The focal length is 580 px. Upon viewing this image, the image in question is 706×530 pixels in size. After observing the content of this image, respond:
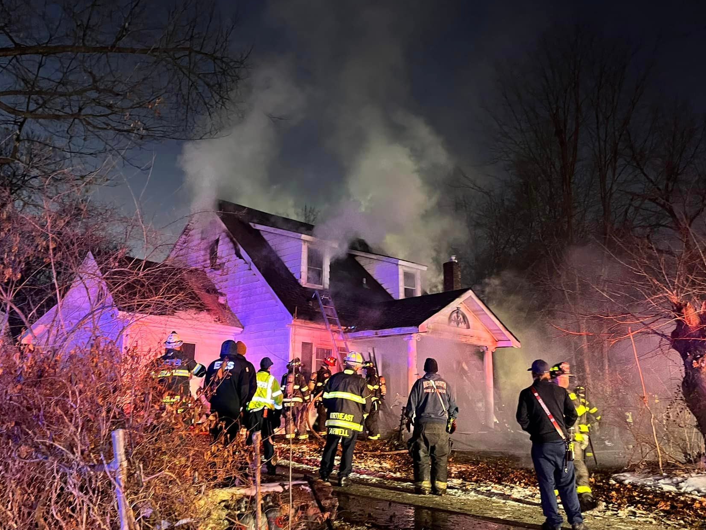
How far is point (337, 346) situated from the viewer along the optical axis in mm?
17062

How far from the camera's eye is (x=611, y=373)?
17.7 meters

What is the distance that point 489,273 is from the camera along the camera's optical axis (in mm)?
30878

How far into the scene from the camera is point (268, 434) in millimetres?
8519

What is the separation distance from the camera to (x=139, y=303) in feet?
28.1

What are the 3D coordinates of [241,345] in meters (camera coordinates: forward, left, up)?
(7.67, 1.45, -1.05)

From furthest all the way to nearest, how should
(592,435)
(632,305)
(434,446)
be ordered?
(592,435)
(632,305)
(434,446)

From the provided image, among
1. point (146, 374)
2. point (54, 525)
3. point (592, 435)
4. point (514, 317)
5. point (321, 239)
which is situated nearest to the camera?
point (54, 525)

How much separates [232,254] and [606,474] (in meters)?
12.4

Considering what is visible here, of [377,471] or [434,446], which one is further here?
[377,471]

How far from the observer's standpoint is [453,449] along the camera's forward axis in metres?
13.0

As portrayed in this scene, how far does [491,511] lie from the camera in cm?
671

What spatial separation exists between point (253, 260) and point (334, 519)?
39.5 ft

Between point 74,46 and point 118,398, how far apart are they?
28.6ft

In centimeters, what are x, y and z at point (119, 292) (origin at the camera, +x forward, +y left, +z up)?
(1056, 421, -49)

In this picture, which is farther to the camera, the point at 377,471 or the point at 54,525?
the point at 377,471

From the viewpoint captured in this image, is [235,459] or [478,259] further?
[478,259]

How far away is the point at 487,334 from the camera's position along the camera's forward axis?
64.5 ft

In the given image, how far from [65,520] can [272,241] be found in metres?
16.1

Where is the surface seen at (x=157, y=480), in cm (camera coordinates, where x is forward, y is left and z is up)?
(416, 137, -151)

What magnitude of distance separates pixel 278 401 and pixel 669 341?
7383mm

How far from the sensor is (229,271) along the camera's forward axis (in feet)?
59.3

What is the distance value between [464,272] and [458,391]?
1410 cm
